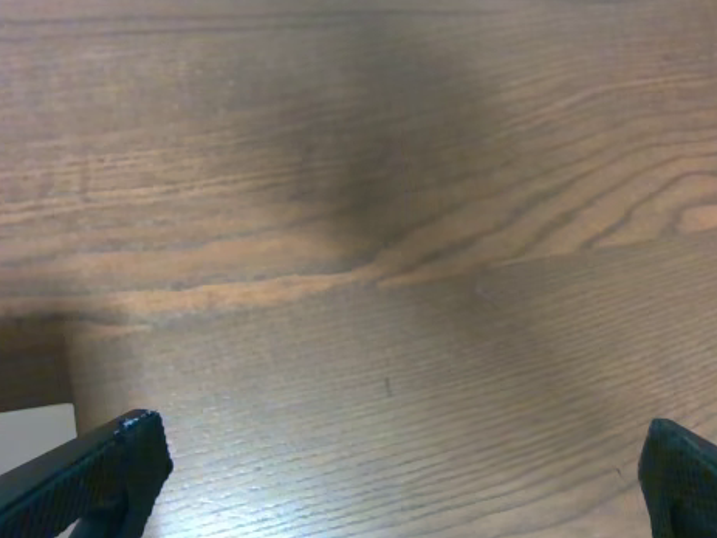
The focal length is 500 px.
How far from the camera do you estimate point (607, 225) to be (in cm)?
34.4

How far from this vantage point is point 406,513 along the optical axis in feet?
0.97

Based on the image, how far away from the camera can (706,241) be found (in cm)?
34.8

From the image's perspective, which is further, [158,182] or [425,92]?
[425,92]

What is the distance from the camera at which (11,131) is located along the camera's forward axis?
32.4cm

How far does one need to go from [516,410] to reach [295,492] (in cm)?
14.4

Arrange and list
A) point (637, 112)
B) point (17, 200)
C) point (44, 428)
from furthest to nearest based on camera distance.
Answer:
point (637, 112), point (17, 200), point (44, 428)

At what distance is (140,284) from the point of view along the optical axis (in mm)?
312

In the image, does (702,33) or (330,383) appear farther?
(702,33)

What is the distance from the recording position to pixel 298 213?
0.33 m

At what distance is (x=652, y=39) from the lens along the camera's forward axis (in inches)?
14.95

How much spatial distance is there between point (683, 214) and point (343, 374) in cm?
27.3

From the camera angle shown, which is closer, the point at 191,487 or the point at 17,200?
the point at 191,487

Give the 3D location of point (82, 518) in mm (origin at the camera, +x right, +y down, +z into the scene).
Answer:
(-43, 39, 81)

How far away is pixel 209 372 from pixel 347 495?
0.11m

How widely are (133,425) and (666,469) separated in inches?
3.68

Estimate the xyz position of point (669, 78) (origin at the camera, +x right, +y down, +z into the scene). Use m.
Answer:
(0.244, -0.150, 0.374)

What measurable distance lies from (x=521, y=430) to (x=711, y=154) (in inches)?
10.20

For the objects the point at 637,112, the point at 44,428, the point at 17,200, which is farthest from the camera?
the point at 637,112

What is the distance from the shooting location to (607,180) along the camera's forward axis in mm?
351

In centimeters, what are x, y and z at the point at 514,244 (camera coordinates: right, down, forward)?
(10.7, -1.7, 33.6)

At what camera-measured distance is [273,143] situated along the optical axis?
1.104 ft

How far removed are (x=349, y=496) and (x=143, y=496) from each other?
225 millimetres
